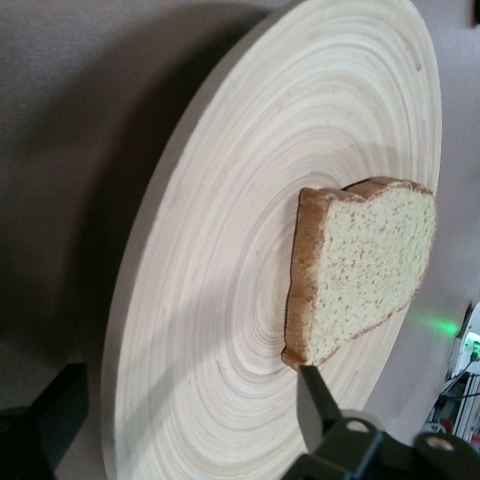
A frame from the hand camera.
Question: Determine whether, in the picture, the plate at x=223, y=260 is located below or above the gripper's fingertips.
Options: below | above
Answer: above

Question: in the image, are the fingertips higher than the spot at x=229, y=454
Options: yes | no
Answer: yes

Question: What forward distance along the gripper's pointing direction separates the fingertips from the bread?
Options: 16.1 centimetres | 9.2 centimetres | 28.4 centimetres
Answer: 9.2 centimetres

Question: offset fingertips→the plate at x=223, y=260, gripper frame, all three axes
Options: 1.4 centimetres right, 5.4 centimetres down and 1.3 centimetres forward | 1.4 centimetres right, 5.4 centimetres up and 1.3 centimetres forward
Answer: 1.4 centimetres right, 5.4 centimetres up and 1.3 centimetres forward

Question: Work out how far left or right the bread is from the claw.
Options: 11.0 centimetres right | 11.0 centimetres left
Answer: 11.0 centimetres right

